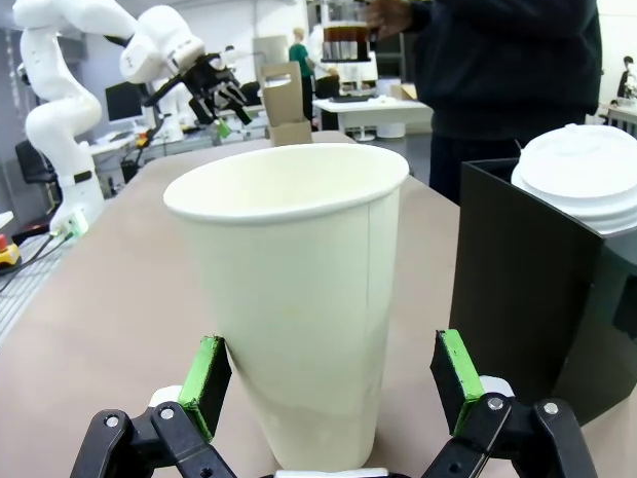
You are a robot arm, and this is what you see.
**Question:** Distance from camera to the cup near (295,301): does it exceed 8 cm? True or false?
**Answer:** true

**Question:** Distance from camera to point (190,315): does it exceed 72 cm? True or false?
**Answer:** false

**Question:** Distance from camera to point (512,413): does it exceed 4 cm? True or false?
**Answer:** true

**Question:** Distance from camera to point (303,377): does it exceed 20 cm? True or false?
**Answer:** false

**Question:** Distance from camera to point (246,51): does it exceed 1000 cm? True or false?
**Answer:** false

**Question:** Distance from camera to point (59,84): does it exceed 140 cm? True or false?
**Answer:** false

